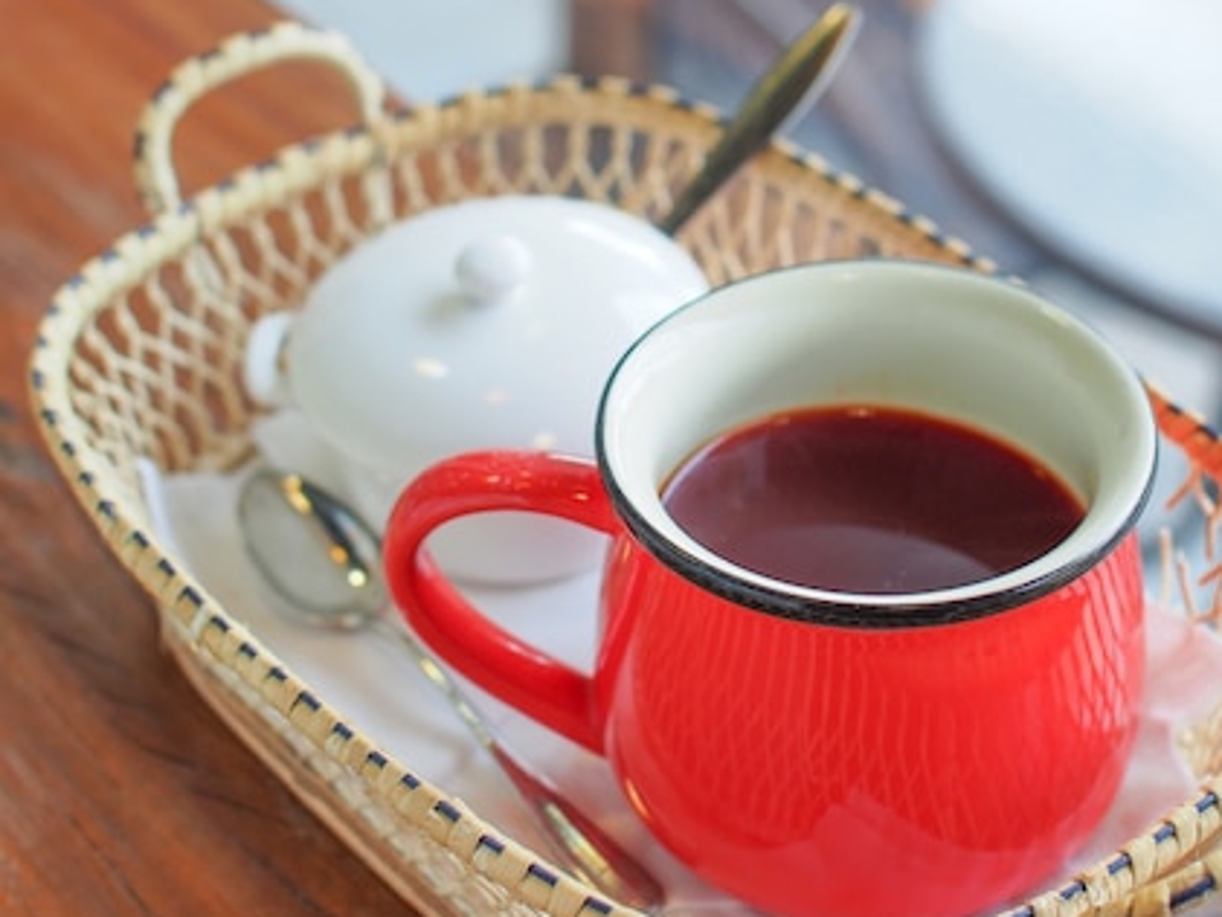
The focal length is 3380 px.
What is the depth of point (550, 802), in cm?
55.8
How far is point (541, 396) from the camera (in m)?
0.581
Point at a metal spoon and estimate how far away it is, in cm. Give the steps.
Position in the image: (355, 596)
Edges: (251, 474), (645, 903)
Size in the image = √((645 - 251)² + (903 - 474)²) = 582 px
Real size ≈ 10.3 cm
Distance = focal length · real size / size in the image = 3380 · 10.3 / 582 = 59.8 cm
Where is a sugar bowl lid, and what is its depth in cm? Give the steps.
Position in the image: (468, 329)
Edges: (253, 393), (689, 259)
Size in the image = √((689 - 253)² + (393 - 259)²) = 456 px
Real size ≈ 7.9 cm
Distance = focal length · real size / size in the image = 3380 · 7.9 / 456 = 58.6 cm
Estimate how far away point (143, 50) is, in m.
0.804
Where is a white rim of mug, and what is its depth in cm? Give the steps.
Position in the image: (886, 602)
Edges: (613, 497), (1153, 480)
Size in the image = √((1153 - 613)² + (497 - 480)²) = 540 px
Real size ≈ 8.0 cm
Distance = focal length · real size / size in the image = 3380 · 8.0 / 540 = 50.1 cm
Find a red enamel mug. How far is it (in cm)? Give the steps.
Position in the image: (817, 631)
Edges: (399, 503), (1142, 648)
Size in the image = √((1142 - 399)² + (648 - 503)²) = 757 px
Real size ≈ 11.8 cm
Distance = focal length · real size / size in the image = 3380 · 11.8 / 757 = 52.7 cm
